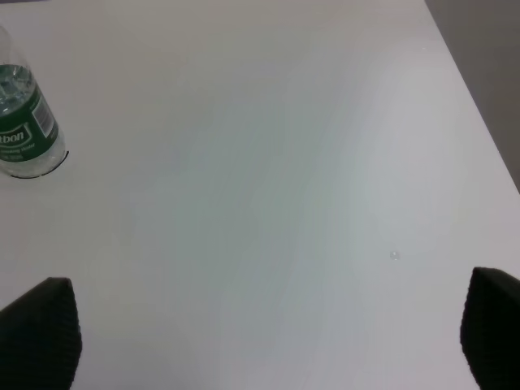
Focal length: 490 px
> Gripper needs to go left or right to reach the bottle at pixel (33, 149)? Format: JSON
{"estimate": "left"}
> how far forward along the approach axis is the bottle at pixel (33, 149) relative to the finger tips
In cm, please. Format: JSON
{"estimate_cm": 29.5}
